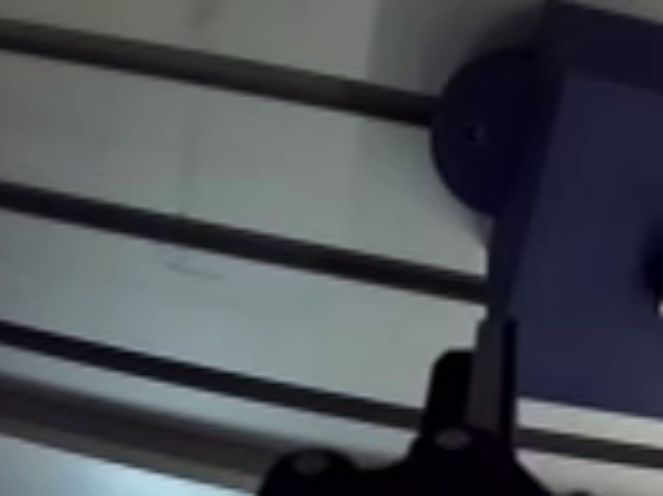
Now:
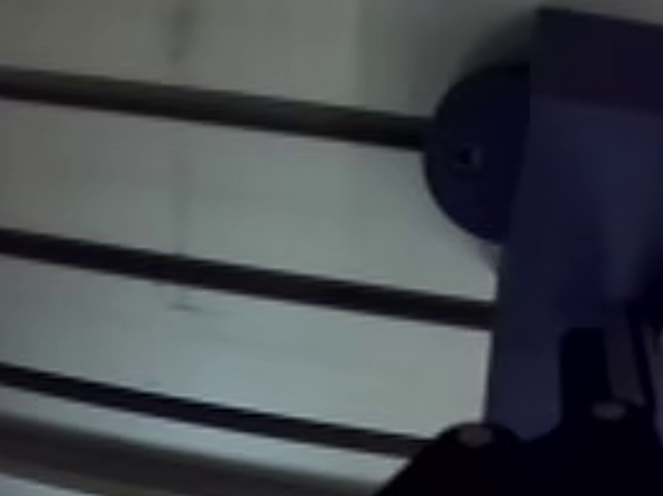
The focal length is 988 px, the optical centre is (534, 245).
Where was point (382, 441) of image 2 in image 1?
[353, 405]
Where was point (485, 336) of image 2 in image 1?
[478, 308]
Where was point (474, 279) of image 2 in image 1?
[467, 254]
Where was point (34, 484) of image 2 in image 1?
[13, 440]
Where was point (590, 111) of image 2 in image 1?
[615, 90]
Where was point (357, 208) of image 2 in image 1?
[359, 179]
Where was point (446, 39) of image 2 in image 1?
[459, 23]
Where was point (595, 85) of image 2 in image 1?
[615, 69]
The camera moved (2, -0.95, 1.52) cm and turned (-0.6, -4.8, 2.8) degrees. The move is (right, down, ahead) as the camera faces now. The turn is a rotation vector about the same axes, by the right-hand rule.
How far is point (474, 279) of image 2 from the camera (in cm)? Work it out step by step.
Match in image 1: (467, 254)
Lens distortion: small
Without the rotation = (467, 254) rotated by (0.6, 4.8, -2.8) degrees = (550, 245)
Disparity in x = 550 - 474 = 76 px
Pixels from centre = 550 - 534 = 16 px
Depth = (focal length × move right - pixels from centre × move ahead) / disparity = (988 × 2 - 16 × 1.52) / 76 = (1976 - 24.32) / 76 = 1951.68 / 76 = 25.7 cm
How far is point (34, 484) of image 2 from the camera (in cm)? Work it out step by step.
Match in image 1: (13, 440)
Lens distortion: too large to triangulate
Estimated depth ≈ 28.7 cm
